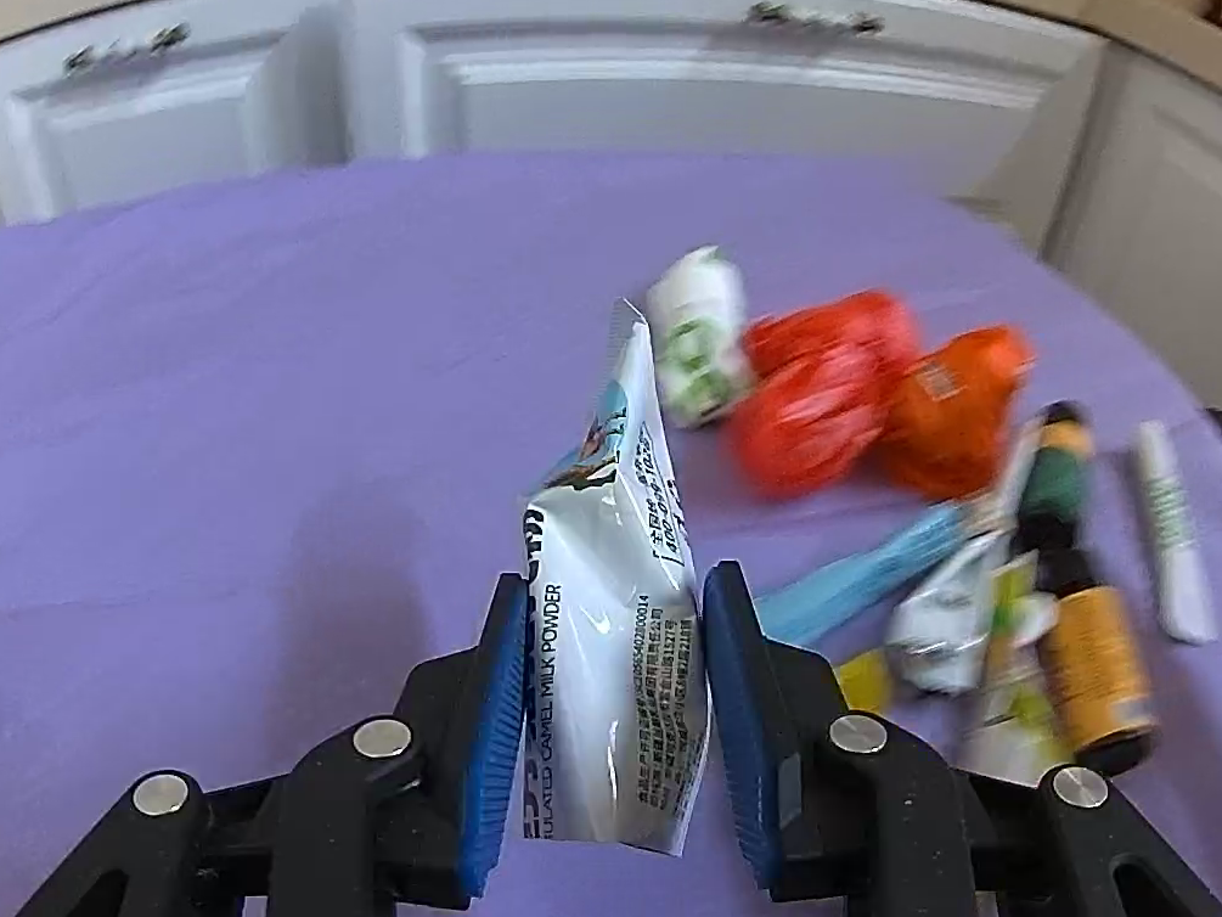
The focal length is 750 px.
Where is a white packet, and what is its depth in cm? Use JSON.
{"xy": [617, 695], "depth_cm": 10.7}
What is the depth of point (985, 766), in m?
0.146
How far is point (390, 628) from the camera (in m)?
0.185
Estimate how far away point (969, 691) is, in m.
0.170
